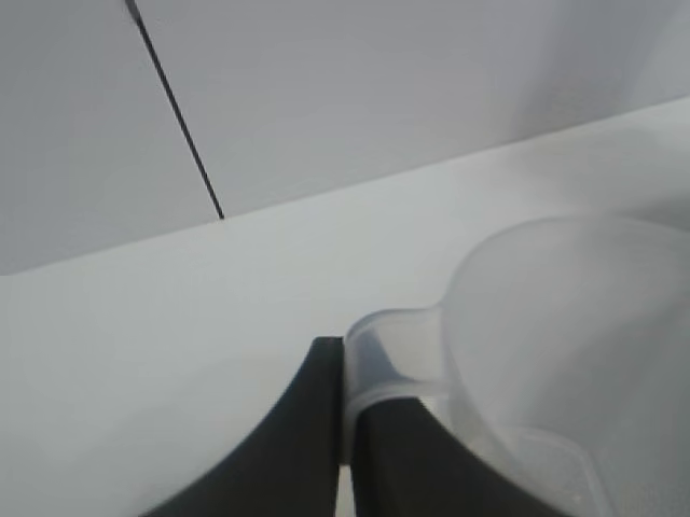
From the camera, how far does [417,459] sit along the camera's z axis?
0.07 meters

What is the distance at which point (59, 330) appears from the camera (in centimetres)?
36.4

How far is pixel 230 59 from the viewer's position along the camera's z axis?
0.35 metres

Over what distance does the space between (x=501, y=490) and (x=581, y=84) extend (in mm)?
415

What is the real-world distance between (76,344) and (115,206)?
103 mm

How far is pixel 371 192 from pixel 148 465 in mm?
245

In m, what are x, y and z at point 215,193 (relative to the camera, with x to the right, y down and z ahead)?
(-0.104, -0.036, 0.412)

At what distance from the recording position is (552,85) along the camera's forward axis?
0.42m

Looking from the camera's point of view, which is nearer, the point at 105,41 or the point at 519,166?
the point at 105,41

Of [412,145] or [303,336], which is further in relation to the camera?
[412,145]

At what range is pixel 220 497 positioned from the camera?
0.209 ft

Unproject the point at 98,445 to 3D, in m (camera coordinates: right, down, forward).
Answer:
(-0.132, 0.105, 0.286)

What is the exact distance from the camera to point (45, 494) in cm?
26.9

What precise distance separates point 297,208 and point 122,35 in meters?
0.17

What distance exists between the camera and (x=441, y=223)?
0.39 metres

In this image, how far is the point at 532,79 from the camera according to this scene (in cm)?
40.9

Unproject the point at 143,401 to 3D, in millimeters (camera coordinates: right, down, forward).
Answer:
(-116, 87, 304)

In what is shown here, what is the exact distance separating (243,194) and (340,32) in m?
0.14

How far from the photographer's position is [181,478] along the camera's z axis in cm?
26.7

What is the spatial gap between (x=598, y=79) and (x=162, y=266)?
0.35 meters
